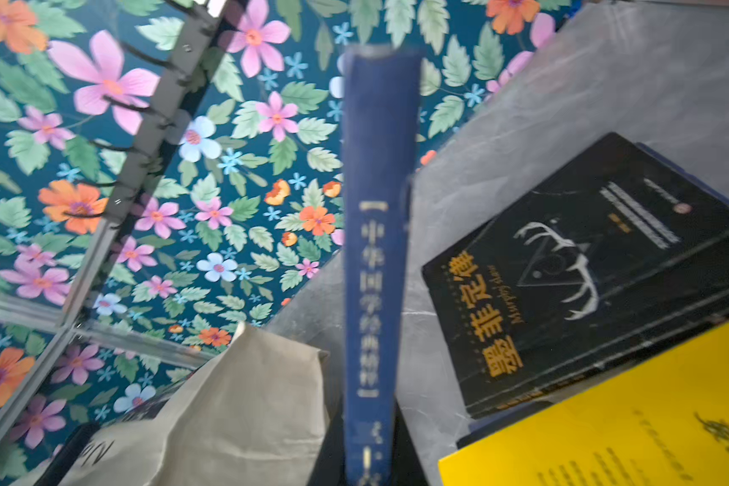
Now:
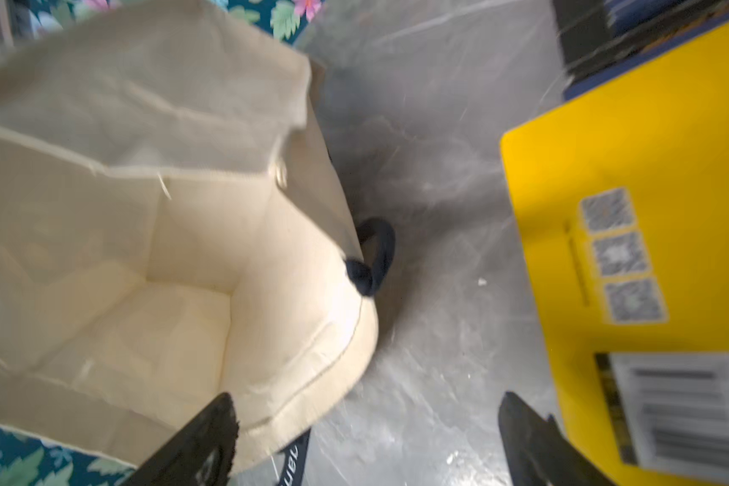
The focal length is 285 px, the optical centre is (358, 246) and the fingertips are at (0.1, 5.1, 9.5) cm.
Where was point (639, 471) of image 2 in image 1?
out of view
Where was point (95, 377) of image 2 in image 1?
out of view
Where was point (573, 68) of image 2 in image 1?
[468, 408]
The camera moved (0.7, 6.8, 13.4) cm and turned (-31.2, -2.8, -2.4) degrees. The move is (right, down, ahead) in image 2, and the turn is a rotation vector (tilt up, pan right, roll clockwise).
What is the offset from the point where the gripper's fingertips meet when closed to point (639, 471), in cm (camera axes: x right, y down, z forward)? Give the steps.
In image 1: out of view, so can't triangulate
Estimated depth ≈ 9.1 cm
Right of the camera ≈ 9.0 cm
Down from the camera ≈ 6.8 cm
Offset = (right, down, depth) − fingertips = (9.0, 6.8, 9.1) − (0.1, 5.1, 9.5) = (8.9, 1.7, -0.4) cm
Would closing now pinch that exact spot? no
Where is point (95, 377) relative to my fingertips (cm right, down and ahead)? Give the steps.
In image 1: out of view, so can't triangulate
Estimated depth ≈ 22.3 cm
Right of the camera ≈ -20.7 cm
Down from the camera ≈ 9.6 cm
Offset = (right, down, depth) − fingertips = (-20.7, 9.6, 22.3) − (0.1, 5.1, 9.5) = (-20.8, 4.5, 12.8) cm
Would closing now pinch that exact spot? no
